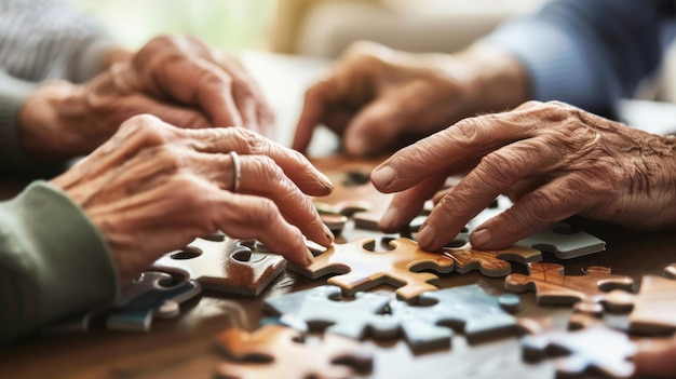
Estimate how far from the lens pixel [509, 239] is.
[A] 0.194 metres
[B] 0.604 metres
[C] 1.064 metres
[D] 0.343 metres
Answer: B
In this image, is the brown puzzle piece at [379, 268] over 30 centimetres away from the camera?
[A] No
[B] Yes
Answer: B
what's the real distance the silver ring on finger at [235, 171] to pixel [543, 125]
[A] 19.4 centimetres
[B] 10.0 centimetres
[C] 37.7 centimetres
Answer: A
